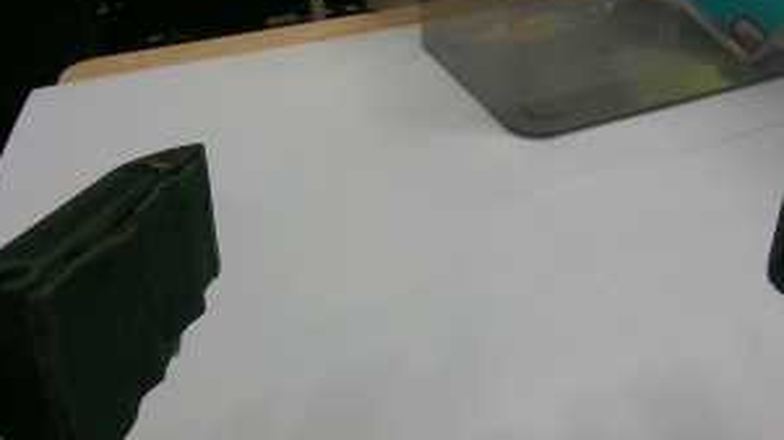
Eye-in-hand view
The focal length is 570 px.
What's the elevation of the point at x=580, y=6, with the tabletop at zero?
roughly 7.4 cm

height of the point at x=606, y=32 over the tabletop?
roughly 5.8 cm

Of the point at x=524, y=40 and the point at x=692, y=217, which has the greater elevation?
the point at x=524, y=40

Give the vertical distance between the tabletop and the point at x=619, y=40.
roughly 5.1 cm

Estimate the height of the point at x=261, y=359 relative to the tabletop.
roughly 0.0 cm

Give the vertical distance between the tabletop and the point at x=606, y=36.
roughly 5.5 cm

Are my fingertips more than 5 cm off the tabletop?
yes

